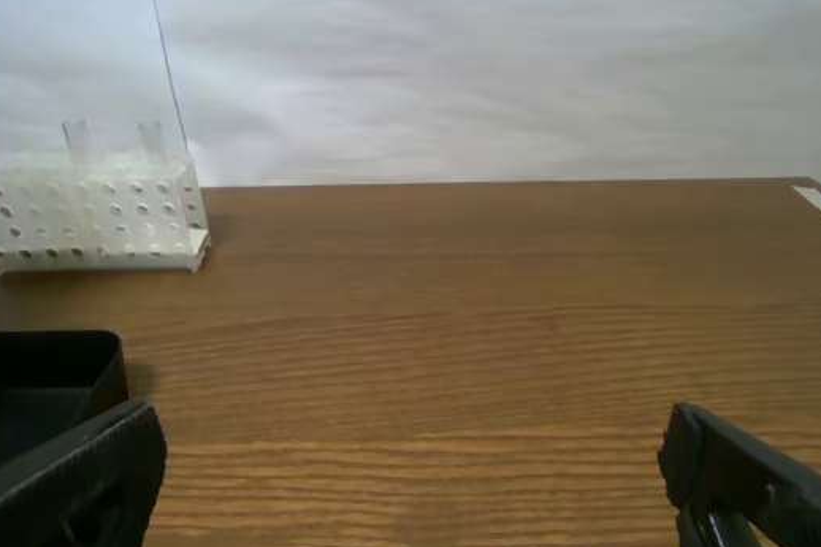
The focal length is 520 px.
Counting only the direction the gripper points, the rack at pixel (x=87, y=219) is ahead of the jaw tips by 328 mm.
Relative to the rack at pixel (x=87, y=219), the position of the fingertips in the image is lower.
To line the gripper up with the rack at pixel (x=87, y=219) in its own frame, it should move 280 mm left and 92 mm down.
